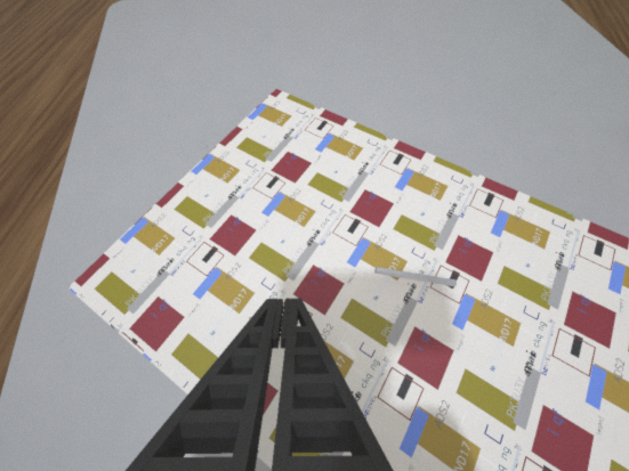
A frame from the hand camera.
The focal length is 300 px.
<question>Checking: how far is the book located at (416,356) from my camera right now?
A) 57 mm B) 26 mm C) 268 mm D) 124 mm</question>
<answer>D</answer>
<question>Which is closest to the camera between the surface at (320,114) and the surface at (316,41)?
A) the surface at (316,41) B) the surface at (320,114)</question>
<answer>B</answer>
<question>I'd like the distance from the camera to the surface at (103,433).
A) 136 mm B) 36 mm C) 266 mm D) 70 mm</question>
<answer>A</answer>
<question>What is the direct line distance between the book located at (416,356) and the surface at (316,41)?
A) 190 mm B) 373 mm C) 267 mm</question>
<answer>C</answer>
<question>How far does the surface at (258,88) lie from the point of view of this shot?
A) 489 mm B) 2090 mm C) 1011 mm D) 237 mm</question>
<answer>D</answer>
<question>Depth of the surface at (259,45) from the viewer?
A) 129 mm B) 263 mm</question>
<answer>B</answer>
